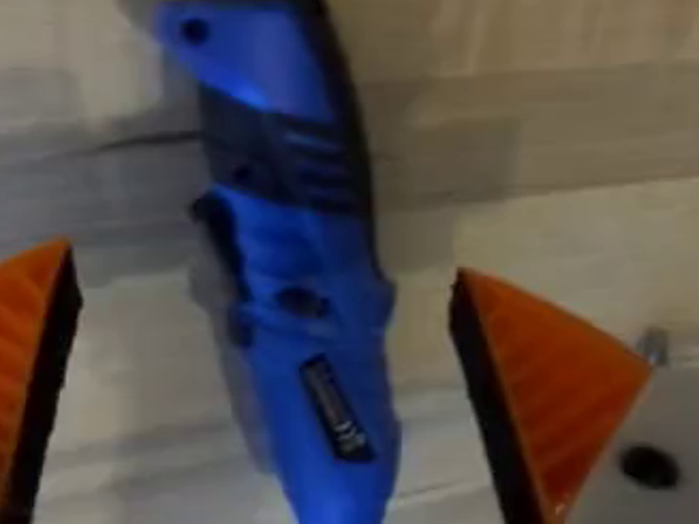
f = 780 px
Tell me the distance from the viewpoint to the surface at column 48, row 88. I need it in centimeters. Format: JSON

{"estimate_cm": 21.3}

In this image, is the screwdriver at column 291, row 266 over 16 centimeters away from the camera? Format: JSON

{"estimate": true}

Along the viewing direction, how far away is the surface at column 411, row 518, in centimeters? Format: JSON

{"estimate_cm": 36.1}

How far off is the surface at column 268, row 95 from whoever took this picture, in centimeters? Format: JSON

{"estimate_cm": 20.3}

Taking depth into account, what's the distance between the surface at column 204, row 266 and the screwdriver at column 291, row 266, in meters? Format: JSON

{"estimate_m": 0.046}

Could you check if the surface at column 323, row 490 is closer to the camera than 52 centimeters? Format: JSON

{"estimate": true}

